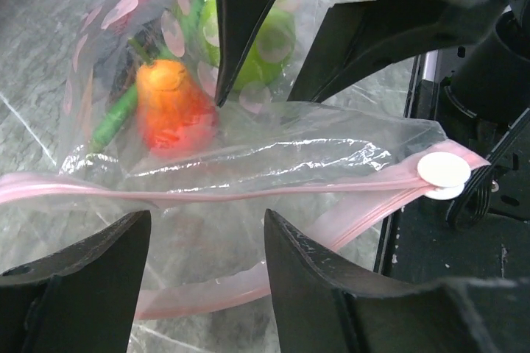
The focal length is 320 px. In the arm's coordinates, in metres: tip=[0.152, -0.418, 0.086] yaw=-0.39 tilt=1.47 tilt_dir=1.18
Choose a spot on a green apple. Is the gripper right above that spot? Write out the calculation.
Green apple: pixel (271, 51)
Spot straight below the gripper: (213, 263)
Error right in the picture ≈ 0.042 m
Error up in the picture ≈ 0.132 m
Picture right, in the arm's axes = (cos(yaw), sin(yaw)) = (cos(-0.39), sin(-0.39)) = (0.925, -0.380)
Picture up, in the arm's axes = (-sin(yaw), cos(yaw)) = (0.380, 0.925)
Move = error right × picture right + error up × picture up = 0.042 × (0.925, -0.380) + 0.132 × (0.380, 0.925) = (0.089, 0.106) m
Target = tip + move = (0.152, -0.418) + (0.089, 0.106) = (0.241, -0.312) m
Length of the move = √(0.089² + 0.106²) = 0.138 m
Lined up (within 0.02 m)? 0.138 ≥ 0.02, so no
